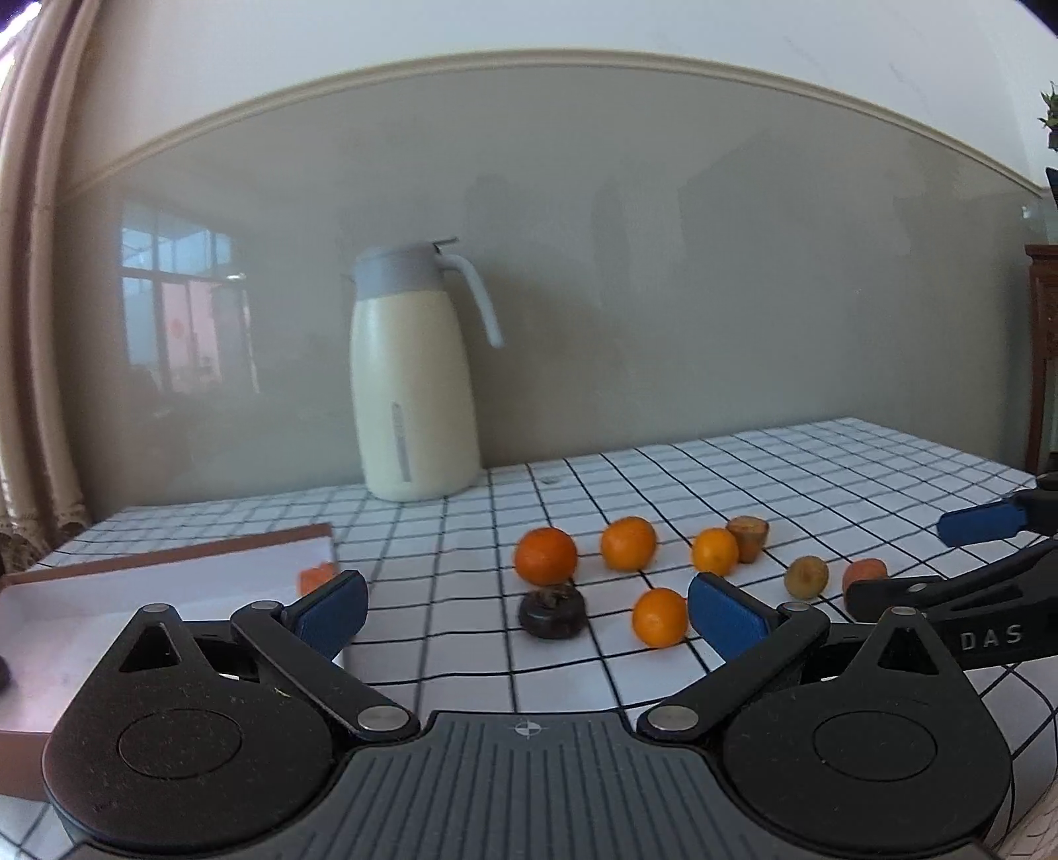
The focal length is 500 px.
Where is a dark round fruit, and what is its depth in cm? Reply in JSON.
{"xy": [549, 613], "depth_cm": 26.1}
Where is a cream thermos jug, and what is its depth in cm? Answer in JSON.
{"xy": [413, 401], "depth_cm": 49.2}
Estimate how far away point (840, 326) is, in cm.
65.1
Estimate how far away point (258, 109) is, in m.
0.50
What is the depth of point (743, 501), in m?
0.42
